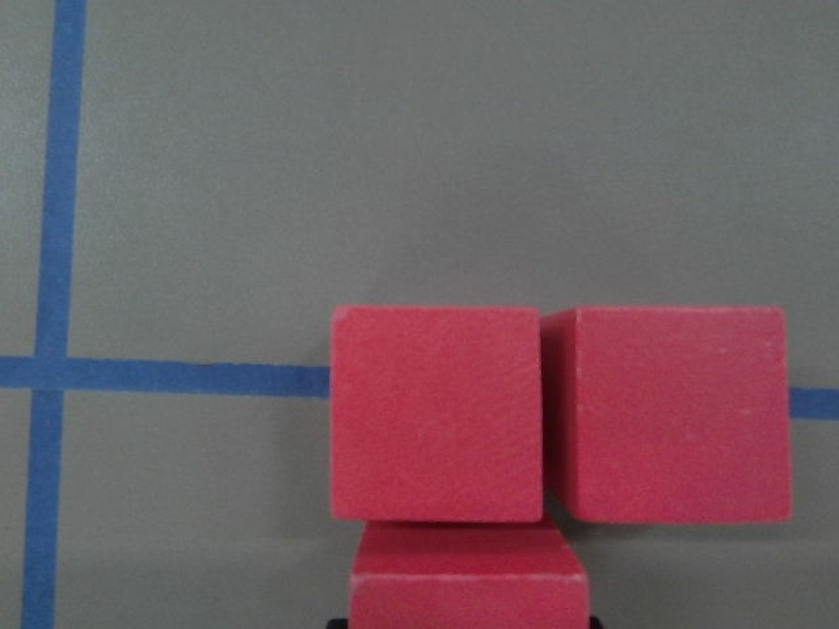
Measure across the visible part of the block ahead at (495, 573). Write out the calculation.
Real size ≈ 4.9 cm
Endpoints: (351, 573), (585, 573)
Size in pixels = 585 − 351 = 234 px
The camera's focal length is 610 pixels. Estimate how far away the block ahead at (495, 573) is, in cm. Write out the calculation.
Depth = focal length × real size ÷ size in pixels = 610 × 4.9 ÷ 234 = 12.8 cm
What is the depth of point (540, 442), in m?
0.142
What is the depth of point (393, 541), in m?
0.145
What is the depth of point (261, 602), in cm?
18.9
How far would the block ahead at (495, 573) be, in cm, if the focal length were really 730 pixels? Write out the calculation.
Depth = focal length × real size ÷ size in pixels = 730 × 4.9 ÷ 234 = 15.3 cm
